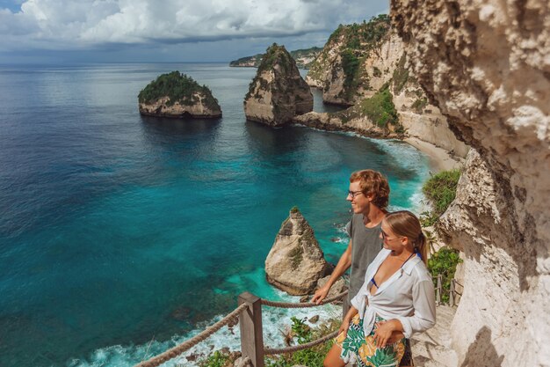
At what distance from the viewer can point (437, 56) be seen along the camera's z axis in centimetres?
315

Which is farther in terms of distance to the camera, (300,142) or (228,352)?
(300,142)

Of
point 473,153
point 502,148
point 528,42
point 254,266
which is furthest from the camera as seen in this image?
point 254,266

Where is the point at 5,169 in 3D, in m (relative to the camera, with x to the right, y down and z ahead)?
(-31.51, -1.64, 40.53)

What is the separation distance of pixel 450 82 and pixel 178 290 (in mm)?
21058

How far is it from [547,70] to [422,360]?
16.6ft

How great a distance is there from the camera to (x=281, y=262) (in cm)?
2072

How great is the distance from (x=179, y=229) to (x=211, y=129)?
4093 cm

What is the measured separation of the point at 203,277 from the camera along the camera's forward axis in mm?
22594

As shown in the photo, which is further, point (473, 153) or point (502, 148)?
point (473, 153)

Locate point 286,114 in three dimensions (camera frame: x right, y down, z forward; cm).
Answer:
(244, -1412, 7138)

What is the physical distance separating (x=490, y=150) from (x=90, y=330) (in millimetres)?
20746

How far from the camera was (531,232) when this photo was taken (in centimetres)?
329

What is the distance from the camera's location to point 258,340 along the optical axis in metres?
4.62

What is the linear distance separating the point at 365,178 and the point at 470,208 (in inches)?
95.7

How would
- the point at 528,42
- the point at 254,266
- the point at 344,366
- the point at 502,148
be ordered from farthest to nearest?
the point at 254,266 > the point at 344,366 > the point at 502,148 > the point at 528,42

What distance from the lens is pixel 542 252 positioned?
304cm

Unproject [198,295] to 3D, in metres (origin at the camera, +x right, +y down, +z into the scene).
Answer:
(-4.63, 6.72, 20.88)

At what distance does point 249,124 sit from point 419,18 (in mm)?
70079

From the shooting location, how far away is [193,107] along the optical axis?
254 ft

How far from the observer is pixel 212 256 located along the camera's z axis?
25.1 metres

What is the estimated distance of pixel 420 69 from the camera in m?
3.39

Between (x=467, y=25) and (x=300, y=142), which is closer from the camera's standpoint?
(x=467, y=25)
